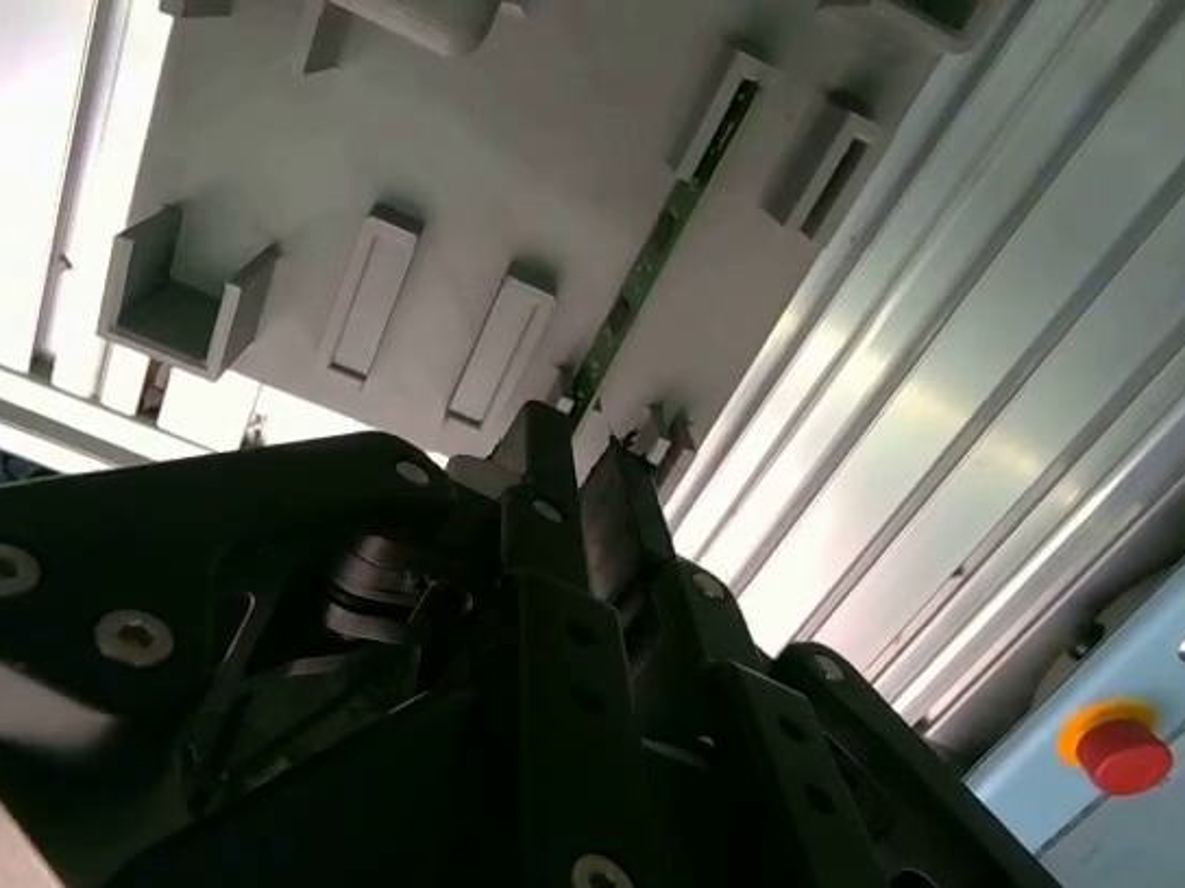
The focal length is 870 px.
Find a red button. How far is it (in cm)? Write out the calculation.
Location: (1120, 751)
Endpoints: (1101, 723), (1148, 789)
Size in the image = sqrt((1148 - 1101)^2 + (789 - 723)^2) = 81 px
Real size ≈ 2.9 cm
Distance from the camera = focal length * real size / size in the image = 870 * 2.9 / 81 = 31.1 cm
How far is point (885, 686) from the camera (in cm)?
38.2
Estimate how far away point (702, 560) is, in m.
0.352
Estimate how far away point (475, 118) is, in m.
0.260
